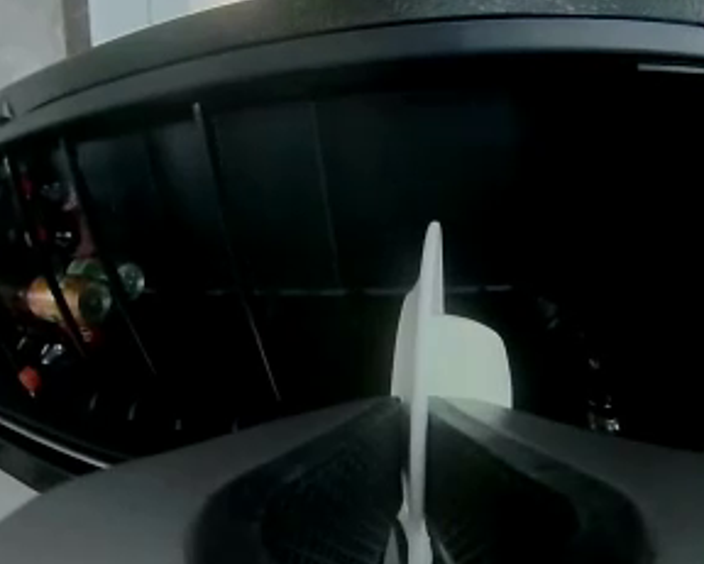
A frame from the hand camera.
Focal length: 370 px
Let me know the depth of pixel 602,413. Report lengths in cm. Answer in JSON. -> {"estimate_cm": 26.7}
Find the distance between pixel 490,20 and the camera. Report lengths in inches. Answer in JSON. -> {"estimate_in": 4.2}
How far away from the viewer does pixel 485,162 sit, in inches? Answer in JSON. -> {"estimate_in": 15.1}
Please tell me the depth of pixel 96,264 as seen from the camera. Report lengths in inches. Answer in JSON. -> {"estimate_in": 17.7}
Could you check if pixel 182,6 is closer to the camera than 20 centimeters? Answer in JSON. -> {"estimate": false}
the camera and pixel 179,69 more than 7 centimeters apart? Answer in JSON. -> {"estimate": true}
